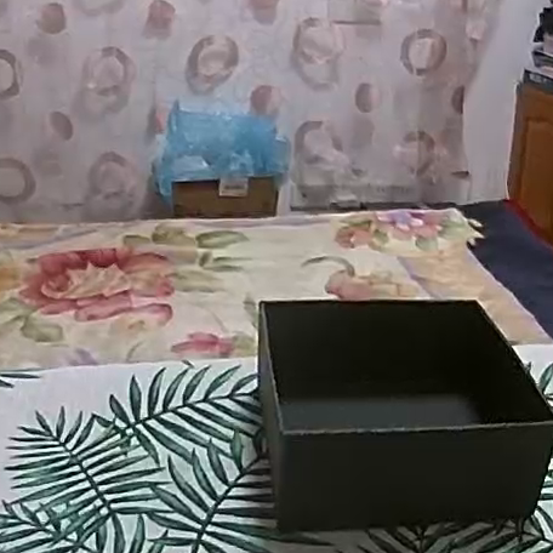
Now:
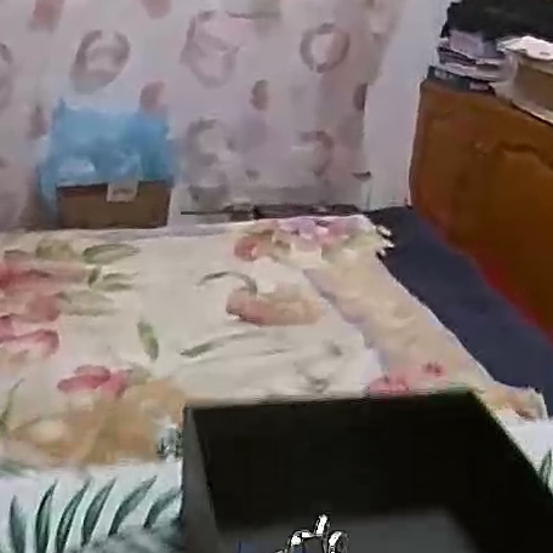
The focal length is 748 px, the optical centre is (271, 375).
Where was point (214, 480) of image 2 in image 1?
[276, 359]
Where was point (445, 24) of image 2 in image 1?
[539, 29]
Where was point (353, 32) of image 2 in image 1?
[450, 37]
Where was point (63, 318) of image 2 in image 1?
[177, 293]
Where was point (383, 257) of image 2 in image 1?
[473, 247]
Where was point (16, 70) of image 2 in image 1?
[132, 74]
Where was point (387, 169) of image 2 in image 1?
[486, 169]
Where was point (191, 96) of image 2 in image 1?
[298, 98]
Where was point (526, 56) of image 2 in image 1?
out of view
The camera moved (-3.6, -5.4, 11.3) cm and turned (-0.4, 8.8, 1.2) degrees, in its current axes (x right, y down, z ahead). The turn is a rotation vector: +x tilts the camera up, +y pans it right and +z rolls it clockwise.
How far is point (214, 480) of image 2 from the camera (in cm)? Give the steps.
Match in image 1: (276, 359)
Lens distortion: small
Without the rotation = (276, 359) rotated by (0.4, -8.8, -1.2) degrees = (160, 355)
Disparity in y = 355 - 480 = -125 px
Pixels from centre = 355 - 375 = -20 px
Depth = (focal length * move down - pixels from centre * move ahead) / disparity = (748 * (-5.4) - (-20) * 11.3) / (-125) = (-4039.2 - (-226)) / (-125) = -3813.2 / (-125) = 30.5 cm
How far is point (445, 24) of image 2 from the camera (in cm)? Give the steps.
Match in image 1: (539, 29)
Lens distortion: too large to triangulate
Depth by eye: about 212.7 cm
